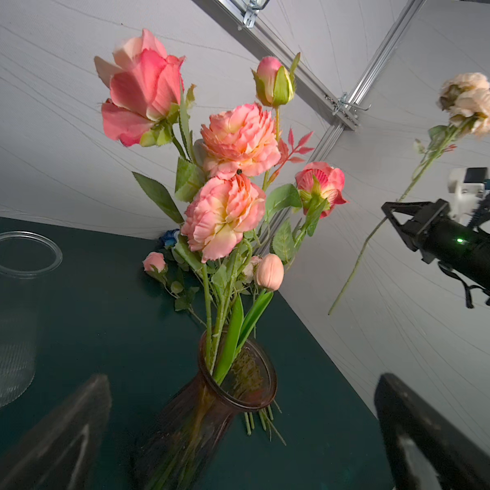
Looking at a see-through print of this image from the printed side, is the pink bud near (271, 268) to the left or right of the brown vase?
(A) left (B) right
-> (B) right
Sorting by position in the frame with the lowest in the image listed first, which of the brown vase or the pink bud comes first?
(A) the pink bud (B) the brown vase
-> (B) the brown vase
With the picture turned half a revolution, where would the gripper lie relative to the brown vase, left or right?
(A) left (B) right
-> (A) left
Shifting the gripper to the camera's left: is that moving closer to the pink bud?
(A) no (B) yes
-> (A) no
